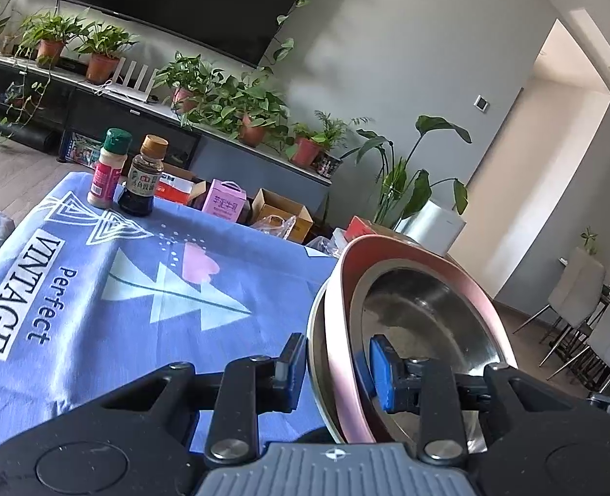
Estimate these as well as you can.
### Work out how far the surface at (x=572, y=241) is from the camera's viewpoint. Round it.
248 cm.

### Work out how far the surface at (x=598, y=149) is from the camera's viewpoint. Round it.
211 cm.

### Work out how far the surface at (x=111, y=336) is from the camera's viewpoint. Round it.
24 cm.

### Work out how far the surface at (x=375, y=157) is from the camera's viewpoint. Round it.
180 cm.

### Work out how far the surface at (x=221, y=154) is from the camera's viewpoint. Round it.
149 cm.

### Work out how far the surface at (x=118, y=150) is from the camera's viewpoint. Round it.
36 cm.

